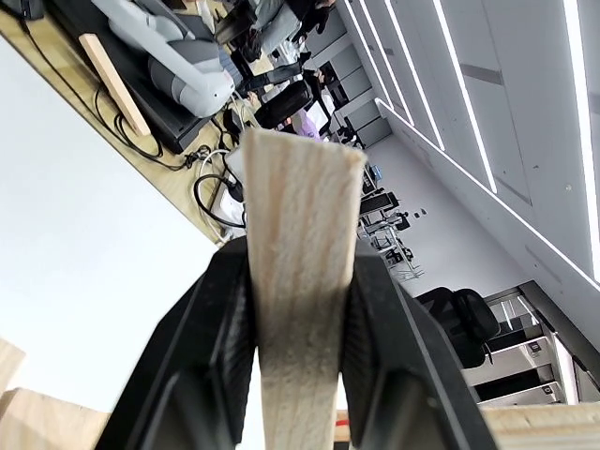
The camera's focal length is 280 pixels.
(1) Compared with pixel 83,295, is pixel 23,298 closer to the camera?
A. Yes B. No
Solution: A
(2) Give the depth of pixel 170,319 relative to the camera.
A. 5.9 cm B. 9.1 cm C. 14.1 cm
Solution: A
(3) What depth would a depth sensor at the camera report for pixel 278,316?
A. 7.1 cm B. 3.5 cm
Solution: A
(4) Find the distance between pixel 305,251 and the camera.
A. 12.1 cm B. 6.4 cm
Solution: B
